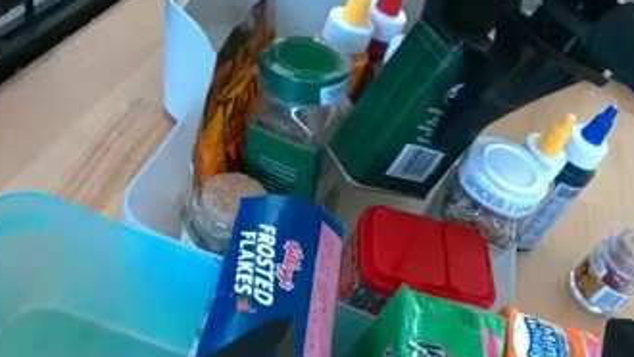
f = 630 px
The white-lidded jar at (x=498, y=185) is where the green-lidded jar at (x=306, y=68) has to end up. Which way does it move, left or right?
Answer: right
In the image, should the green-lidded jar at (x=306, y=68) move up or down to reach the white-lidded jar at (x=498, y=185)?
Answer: down
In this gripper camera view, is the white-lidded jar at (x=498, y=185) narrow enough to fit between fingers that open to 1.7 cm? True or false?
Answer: false
